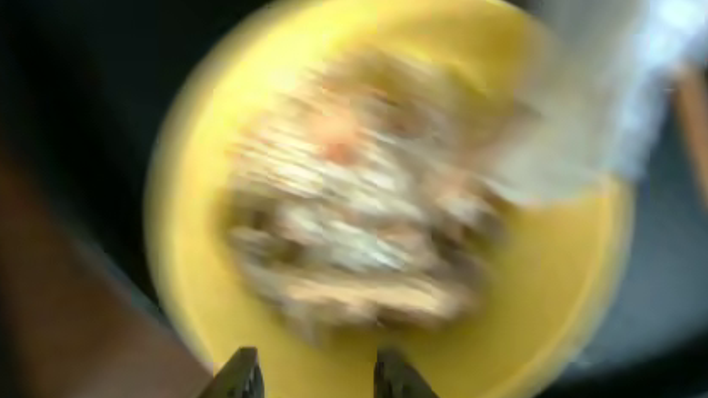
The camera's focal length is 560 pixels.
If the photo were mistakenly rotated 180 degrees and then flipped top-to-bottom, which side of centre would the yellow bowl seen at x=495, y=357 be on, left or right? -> Left
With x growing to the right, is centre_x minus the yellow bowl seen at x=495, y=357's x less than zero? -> Yes
